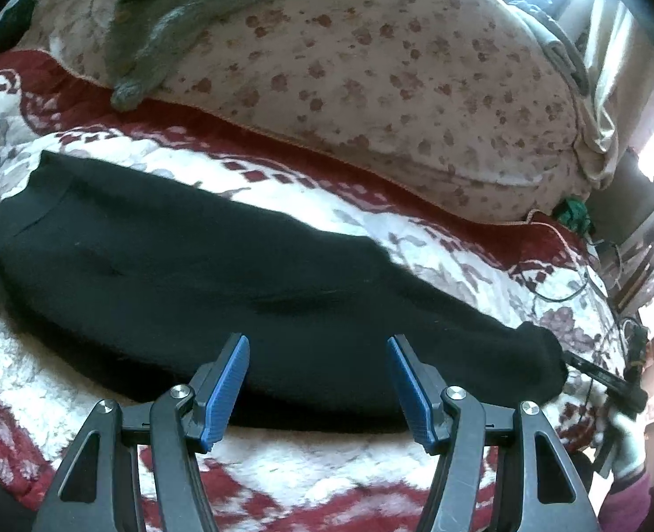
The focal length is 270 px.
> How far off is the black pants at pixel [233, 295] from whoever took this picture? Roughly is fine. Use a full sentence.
The distance between the lens and the black pants at pixel [233, 295] is 15 cm.
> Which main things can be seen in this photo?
Black garment, patterned bedding, gripper jaws, gloved hand, cables
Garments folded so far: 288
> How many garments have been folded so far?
So far, 288 garments have been folded.
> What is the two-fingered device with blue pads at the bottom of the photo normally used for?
Gripping and picking up objects
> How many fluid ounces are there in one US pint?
16 fluid ounces
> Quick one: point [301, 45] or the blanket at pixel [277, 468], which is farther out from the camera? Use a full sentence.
Of the blanket at pixel [277, 468] and point [301, 45], the camera is farther from point [301, 45].
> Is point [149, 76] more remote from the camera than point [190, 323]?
yes
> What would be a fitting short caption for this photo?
Grippers beside a black garment on patterned bedding
